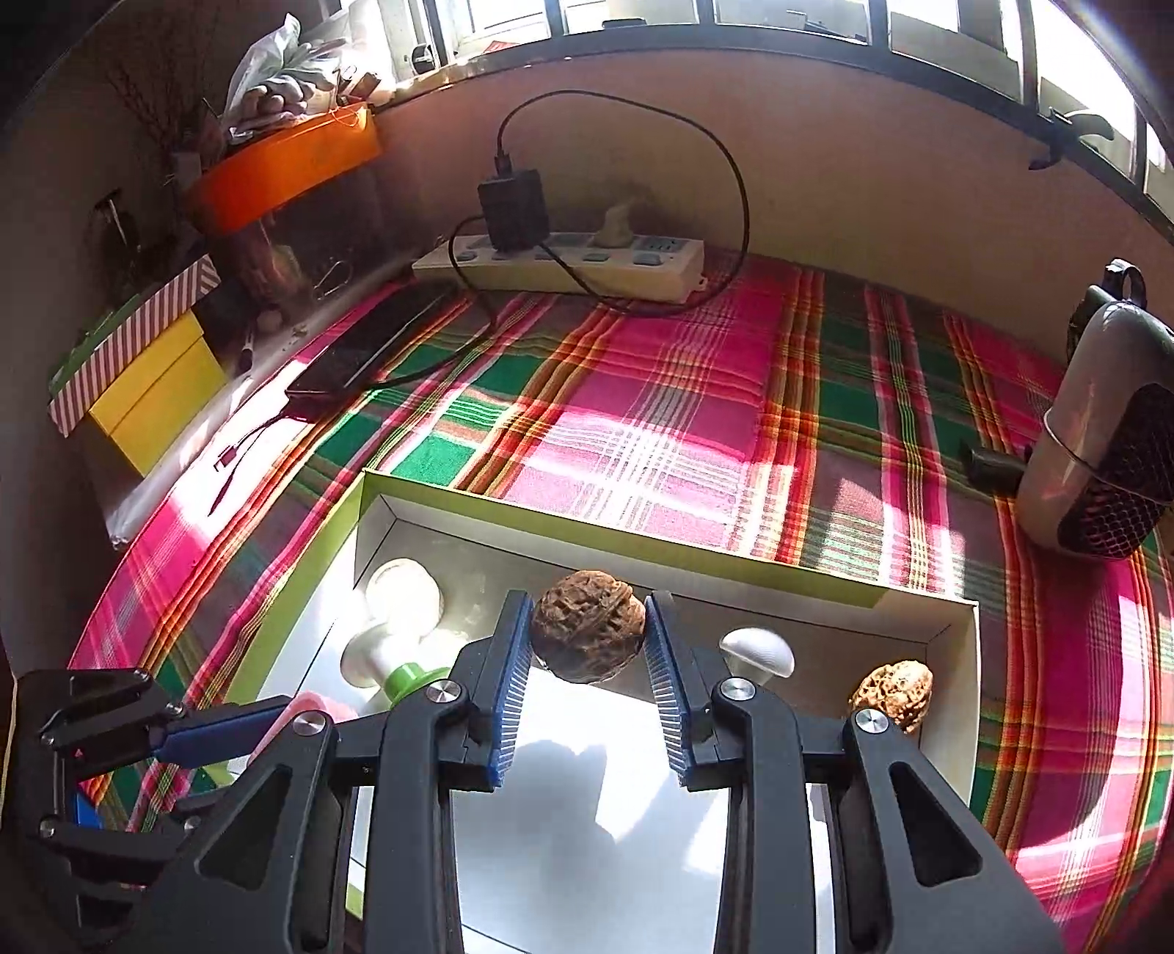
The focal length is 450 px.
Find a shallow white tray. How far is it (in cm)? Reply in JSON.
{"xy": [624, 543], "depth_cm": 14.5}
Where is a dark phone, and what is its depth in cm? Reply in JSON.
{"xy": [367, 351], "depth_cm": 28.9}
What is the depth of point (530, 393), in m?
0.25
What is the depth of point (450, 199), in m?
0.42
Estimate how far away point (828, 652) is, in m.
0.14
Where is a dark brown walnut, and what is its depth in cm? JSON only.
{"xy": [587, 626], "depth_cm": 10.6}
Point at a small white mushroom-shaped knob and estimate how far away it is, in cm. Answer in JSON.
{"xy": [759, 652], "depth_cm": 12.1}
